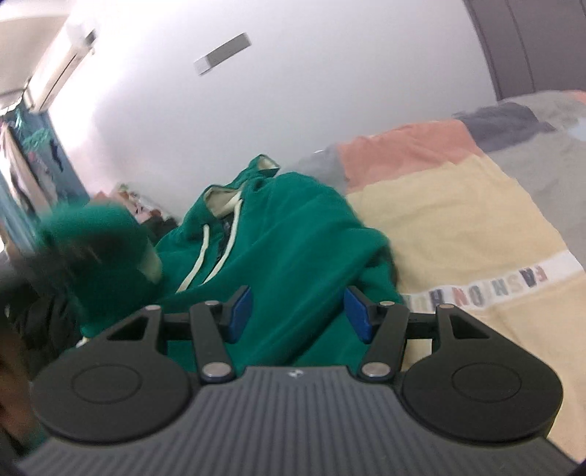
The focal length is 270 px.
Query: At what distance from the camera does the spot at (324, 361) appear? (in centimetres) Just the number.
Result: 17.6
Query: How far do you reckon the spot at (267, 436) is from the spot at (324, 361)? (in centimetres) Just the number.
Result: 15.2
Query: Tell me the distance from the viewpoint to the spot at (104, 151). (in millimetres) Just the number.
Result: 1546
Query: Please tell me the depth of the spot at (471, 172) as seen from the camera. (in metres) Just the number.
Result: 0.290
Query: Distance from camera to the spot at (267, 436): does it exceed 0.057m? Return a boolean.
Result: False
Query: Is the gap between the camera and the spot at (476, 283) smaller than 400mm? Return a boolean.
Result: True
